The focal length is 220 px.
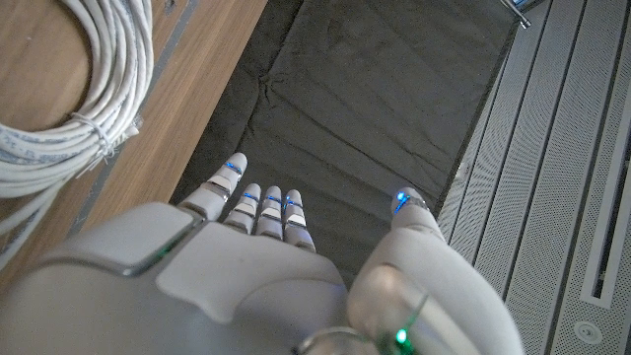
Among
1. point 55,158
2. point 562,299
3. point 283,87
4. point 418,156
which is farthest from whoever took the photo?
point 562,299

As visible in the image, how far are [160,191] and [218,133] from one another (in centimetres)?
23.1

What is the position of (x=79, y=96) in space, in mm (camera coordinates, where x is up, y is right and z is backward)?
(59, -172, -162)

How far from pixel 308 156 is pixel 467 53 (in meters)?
0.74

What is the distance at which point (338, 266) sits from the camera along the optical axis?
740 millimetres

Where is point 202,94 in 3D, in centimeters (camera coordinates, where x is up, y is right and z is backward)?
(14.4, -19.1, -38.5)

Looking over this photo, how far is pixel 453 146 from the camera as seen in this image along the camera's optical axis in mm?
857

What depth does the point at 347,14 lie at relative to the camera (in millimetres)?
692

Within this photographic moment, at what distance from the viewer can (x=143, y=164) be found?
0.29 meters

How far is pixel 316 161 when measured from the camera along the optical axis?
2.265 ft

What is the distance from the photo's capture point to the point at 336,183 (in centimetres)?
71.9

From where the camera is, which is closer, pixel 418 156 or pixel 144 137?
pixel 144 137

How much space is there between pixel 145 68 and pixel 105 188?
0.14m

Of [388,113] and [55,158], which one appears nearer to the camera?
[55,158]

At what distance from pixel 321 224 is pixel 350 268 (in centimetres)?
18.8

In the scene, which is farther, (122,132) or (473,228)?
(473,228)

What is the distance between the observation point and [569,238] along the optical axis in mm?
1003

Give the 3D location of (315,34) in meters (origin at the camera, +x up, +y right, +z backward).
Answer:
(0.417, 0.012, -0.663)

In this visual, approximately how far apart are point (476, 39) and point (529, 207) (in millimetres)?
889

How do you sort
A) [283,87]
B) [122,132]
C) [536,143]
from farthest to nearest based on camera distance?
1. [536,143]
2. [283,87]
3. [122,132]

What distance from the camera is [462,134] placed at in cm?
86.3

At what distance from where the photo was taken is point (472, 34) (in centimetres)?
84.5

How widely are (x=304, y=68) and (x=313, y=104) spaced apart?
0.10 metres
